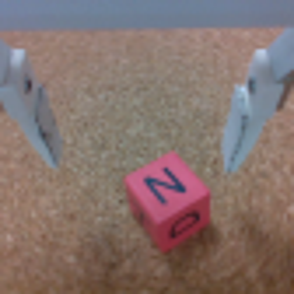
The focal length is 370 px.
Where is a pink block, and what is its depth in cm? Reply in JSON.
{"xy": [166, 197], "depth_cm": 18.8}
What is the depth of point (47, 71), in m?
0.325
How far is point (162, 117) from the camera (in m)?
0.276
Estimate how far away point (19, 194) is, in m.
0.243
